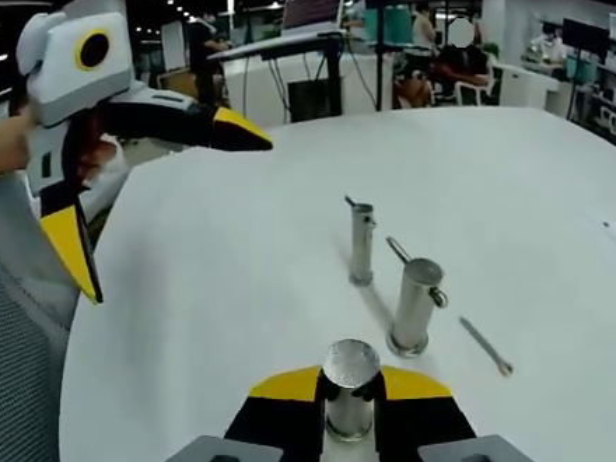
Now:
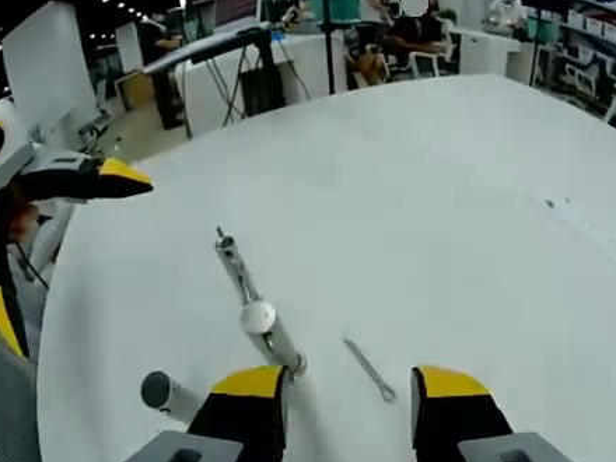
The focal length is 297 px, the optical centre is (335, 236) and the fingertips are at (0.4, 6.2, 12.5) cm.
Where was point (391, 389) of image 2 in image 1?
[507, 364]
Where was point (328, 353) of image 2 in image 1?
[445, 330]
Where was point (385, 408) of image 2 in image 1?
[501, 381]
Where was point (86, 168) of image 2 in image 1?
[195, 110]
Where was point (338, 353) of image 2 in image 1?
[457, 331]
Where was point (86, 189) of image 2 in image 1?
[189, 134]
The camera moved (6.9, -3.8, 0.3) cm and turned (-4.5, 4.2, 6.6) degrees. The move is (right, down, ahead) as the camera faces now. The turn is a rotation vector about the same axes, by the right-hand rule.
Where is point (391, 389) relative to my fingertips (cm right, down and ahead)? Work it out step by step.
Match in image 1: (507, 364)
Lens distortion: too large to triangulate
Estimated depth ≈ 16.1 cm
Right of the camera ≈ 3.3 cm
Down from the camera ≈ 9.3 cm
From the fingertips = (right, down, depth) - fingertips = (3.3, 9.3, 16.1) - (0.4, 6.2, 12.5) = (2.9, 3.1, 3.6) cm
Would closing now pinch that exact spot? no
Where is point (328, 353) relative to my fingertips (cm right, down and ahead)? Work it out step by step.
Match in image 1: (445, 330)
Lens distortion: too large to triangulate
Estimated depth ≈ 18.5 cm
Right of the camera ≈ -0.5 cm
Down from the camera ≈ 7.7 cm
From the fingertips = (right, down, depth) - fingertips = (-0.5, 7.7, 18.5) - (0.4, 6.2, 12.5) = (-0.9, 1.5, 6.0) cm
Would closing now pinch that exact spot? no
